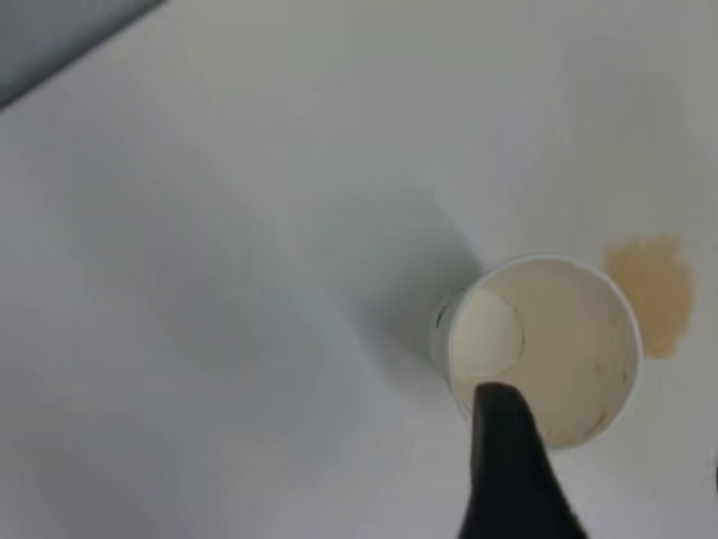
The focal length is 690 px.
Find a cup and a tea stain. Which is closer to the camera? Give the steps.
Cup: pixel (544, 347), depth ≈ 37.6 cm
Tea stain: pixel (653, 293), depth ≈ 43.7 cm
Depths: 37.6 < 43.7
Closer: cup
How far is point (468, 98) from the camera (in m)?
0.421
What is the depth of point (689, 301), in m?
0.441
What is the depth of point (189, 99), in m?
0.397
